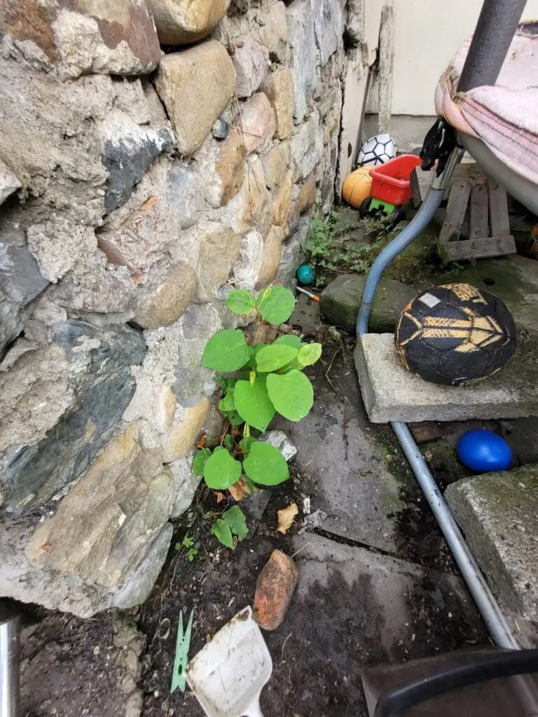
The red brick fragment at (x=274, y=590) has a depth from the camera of 60.0 cm.
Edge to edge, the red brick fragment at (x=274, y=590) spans 5.2 cm.
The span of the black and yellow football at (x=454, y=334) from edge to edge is 20.2 cm.
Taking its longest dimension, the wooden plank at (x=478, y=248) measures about 19.2 cm.
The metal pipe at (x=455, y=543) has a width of 2.5 cm.
